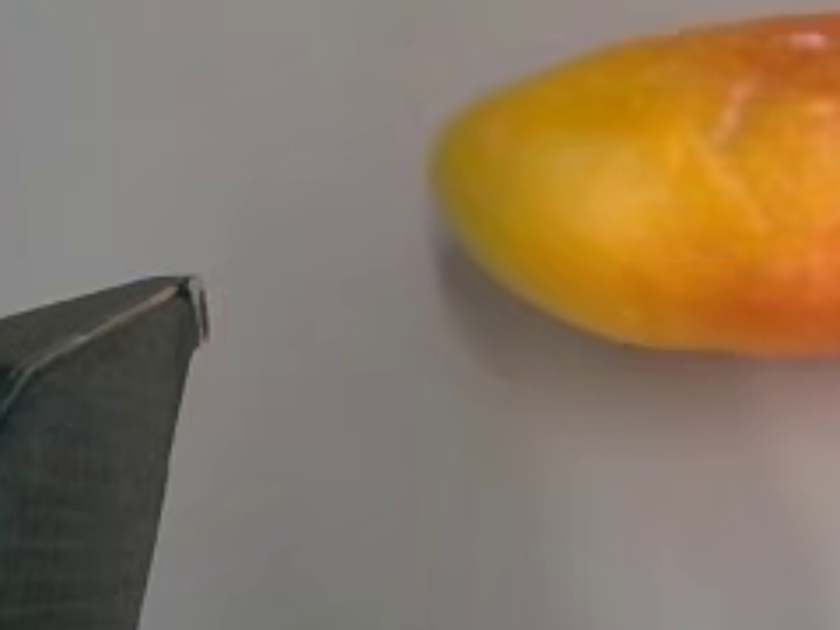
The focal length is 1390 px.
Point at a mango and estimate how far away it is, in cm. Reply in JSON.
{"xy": [782, 180], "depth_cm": 20.3}
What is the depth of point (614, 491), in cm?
23.5
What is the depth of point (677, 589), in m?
0.22
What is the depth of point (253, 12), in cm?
32.9
